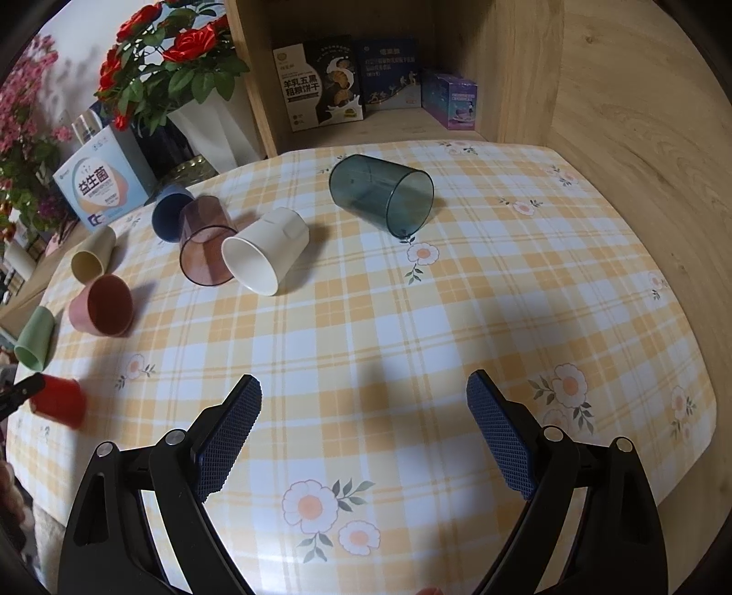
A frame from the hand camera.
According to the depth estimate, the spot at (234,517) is 14.6 cm from the camera.
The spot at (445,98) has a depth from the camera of 46.1 cm.
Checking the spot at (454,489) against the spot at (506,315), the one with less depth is the spot at (454,489).
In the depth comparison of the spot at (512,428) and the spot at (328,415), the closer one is the spot at (512,428).
